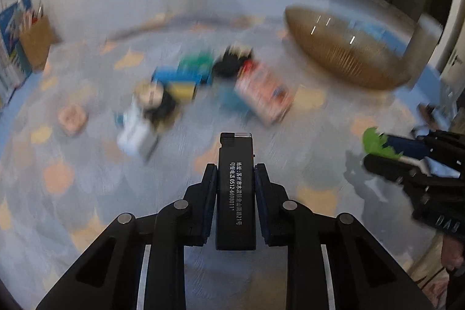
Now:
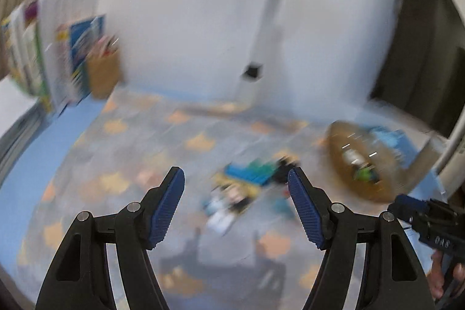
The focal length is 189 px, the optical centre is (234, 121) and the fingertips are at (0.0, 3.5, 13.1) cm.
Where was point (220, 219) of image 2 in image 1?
[132, 131]
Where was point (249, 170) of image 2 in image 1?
[181, 68]
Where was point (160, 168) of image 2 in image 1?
[83, 101]
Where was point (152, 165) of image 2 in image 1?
[76, 101]
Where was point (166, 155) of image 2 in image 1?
[91, 86]
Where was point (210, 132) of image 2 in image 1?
[140, 47]
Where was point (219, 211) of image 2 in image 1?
[131, 123]
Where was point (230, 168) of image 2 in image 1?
[157, 72]
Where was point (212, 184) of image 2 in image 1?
[131, 96]
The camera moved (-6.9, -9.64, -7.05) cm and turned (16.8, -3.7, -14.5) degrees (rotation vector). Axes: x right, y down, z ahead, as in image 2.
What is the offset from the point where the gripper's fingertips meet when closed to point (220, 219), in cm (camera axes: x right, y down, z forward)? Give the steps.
Match in image 1: (132, 131)
Lens distortion: too large to triangulate
Estimated depth ≈ 22.0 cm
Right of the camera ≈ -1.8 cm
Down from the camera ≈ 12.6 cm
Offset = (right, down, depth) - fingertips = (-1.8, 12.6, 22.0) - (0.0, 3.5, 13.1) = (-1.8, 9.1, 8.9) cm
Would closing now pinch that exact spot? no
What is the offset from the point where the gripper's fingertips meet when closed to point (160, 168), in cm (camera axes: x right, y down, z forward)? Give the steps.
Match in image 1: (83, 101)
Lens distortion: too large to triangulate
Estimated depth ≈ 29.2 cm
Right of the camera ≈ -12.3 cm
Down from the camera ≈ 7.9 cm
Offset = (right, down, depth) - fingertips = (-12.3, 7.9, 29.2) - (0.0, 3.5, 13.1) = (-12.3, 4.4, 16.1) cm
Would closing now pinch that exact spot? no
